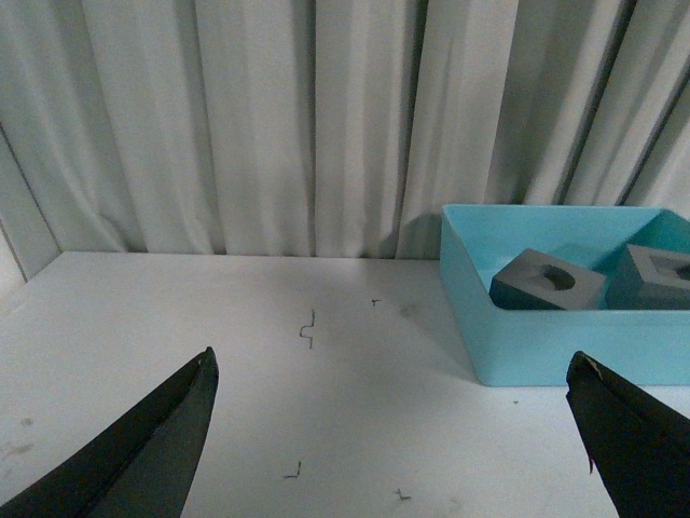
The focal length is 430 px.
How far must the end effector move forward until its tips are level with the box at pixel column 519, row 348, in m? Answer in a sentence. Counting only the direction the gripper points, the box at pixel column 519, row 348 is ahead of the jaw tips by 0.232 meters.
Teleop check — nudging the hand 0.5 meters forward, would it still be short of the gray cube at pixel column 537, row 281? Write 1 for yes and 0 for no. 0
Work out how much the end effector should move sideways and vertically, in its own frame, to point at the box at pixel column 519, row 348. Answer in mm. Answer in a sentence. The sideways and vertical offset from the gripper's axis to the box at pixel column 519, row 348 is 155 millimeters right and 199 millimeters down.
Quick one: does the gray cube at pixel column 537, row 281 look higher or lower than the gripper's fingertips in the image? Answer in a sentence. The gray cube at pixel column 537, row 281 is higher in the image.
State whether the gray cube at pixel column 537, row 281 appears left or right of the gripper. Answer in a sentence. Relative to my fingers, the gray cube at pixel column 537, row 281 is on my right.
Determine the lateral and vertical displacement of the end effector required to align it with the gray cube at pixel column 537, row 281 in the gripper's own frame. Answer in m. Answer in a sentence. The sideways and vertical offset from the gripper's axis to the gray cube at pixel column 537, row 281 is 0.203 meters right and 0.180 meters down.
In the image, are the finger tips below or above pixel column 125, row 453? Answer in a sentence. In the image, the finger tips are above pixel column 125, row 453.
